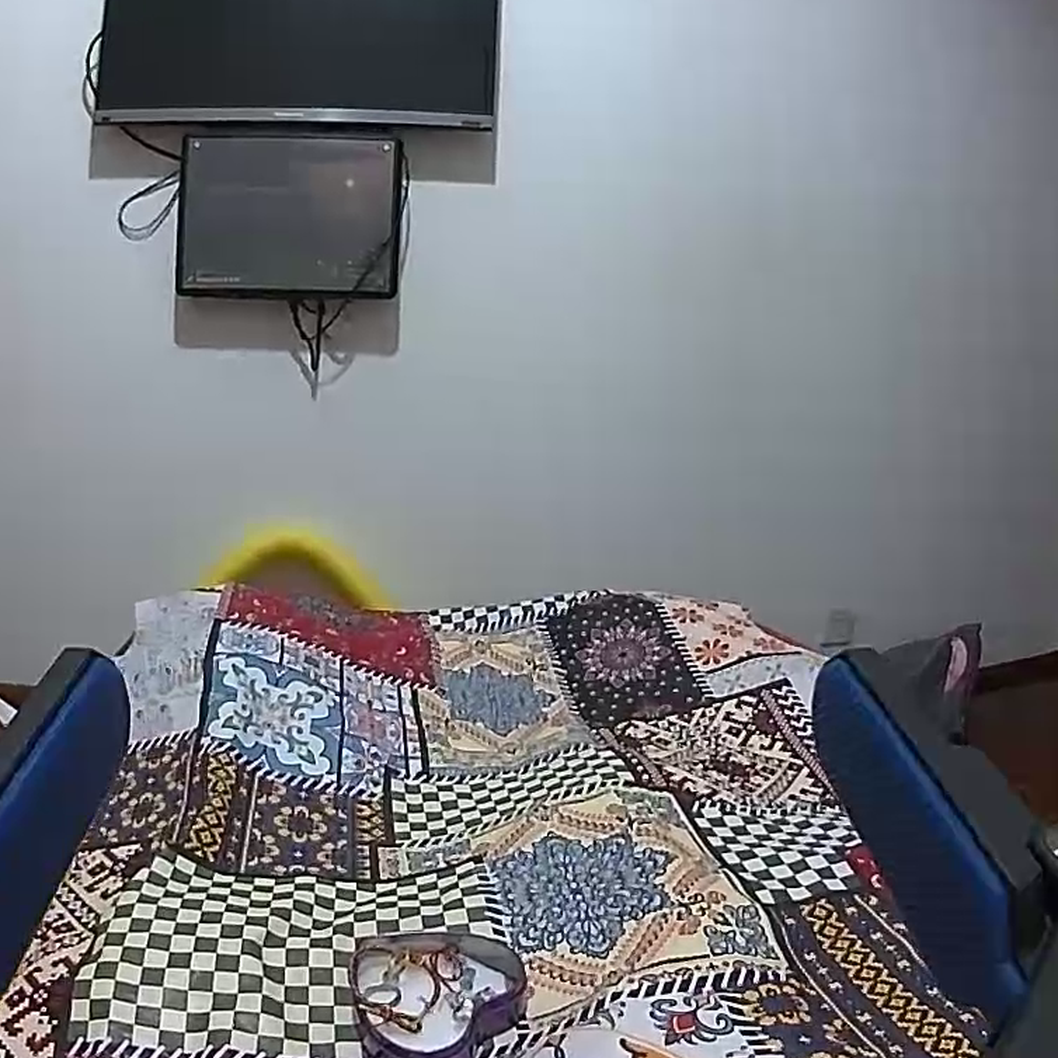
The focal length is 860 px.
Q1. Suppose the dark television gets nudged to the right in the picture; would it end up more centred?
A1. Yes.

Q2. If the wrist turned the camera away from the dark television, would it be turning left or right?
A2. Right.

